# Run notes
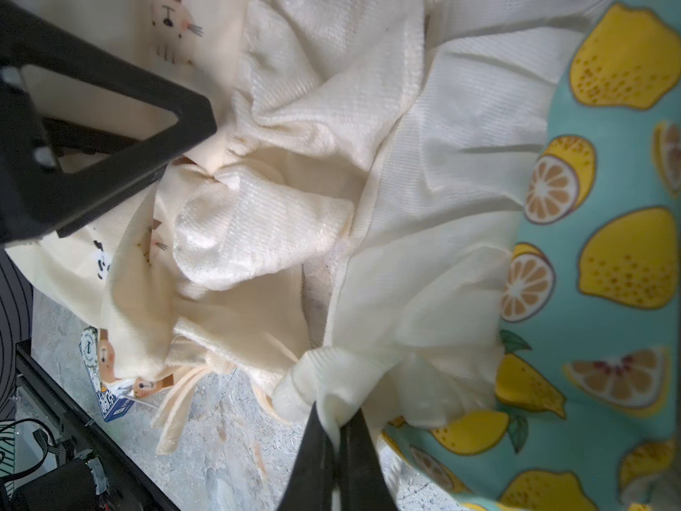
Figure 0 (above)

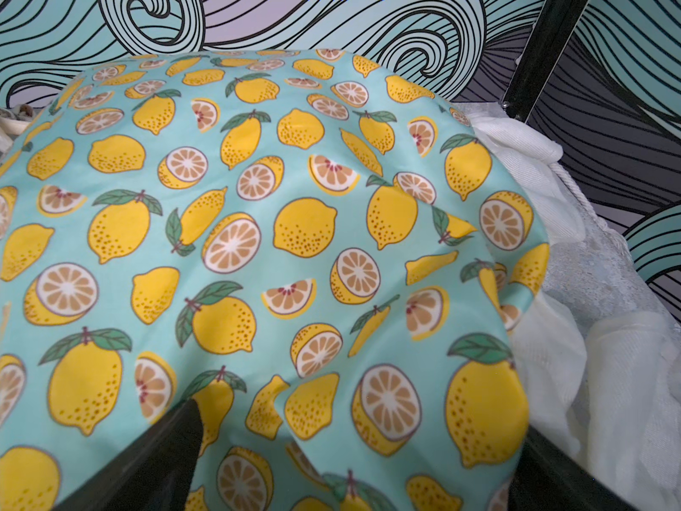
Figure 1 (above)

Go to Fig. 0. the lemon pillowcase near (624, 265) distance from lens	9 cm
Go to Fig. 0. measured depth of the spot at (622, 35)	9 cm
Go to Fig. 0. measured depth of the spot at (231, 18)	14 cm
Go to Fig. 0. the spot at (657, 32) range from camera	9 cm
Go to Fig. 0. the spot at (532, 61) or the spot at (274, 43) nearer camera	The spot at (532, 61)
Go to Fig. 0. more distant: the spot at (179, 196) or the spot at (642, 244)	The spot at (179, 196)
